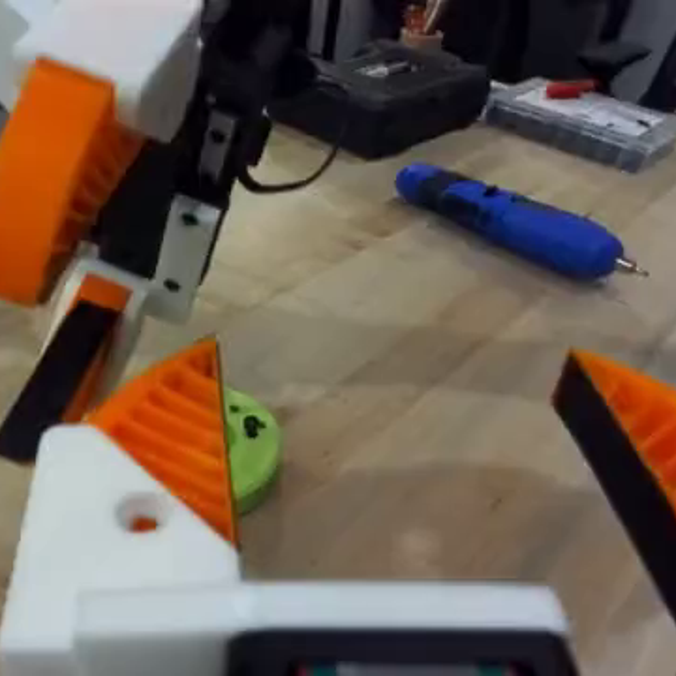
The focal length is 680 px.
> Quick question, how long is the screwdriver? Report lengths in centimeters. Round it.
~22 centimetres
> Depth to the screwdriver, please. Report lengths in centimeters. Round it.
~55 centimetres
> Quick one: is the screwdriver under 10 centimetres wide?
Yes
